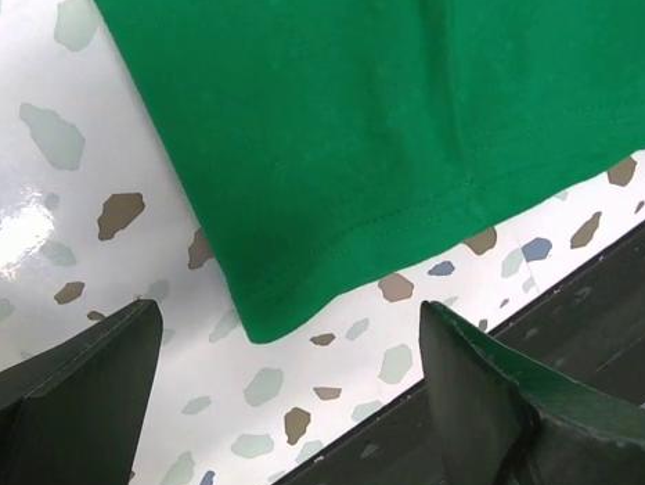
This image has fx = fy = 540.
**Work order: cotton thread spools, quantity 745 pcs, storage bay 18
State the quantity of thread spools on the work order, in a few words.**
745 pcs

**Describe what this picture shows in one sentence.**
A piece of green fabric with a stitched hem, probably a T-shirt, lies on a white surface speckled with brown, pale green and blue patches, between two dark gripper fingers.

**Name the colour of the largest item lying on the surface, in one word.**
Green

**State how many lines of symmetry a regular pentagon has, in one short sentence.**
A regular pentagon has five lines of symmetry.

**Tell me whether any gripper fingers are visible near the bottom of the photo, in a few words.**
Yes, two are visible.

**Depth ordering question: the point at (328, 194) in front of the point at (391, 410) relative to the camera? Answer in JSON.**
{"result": true}

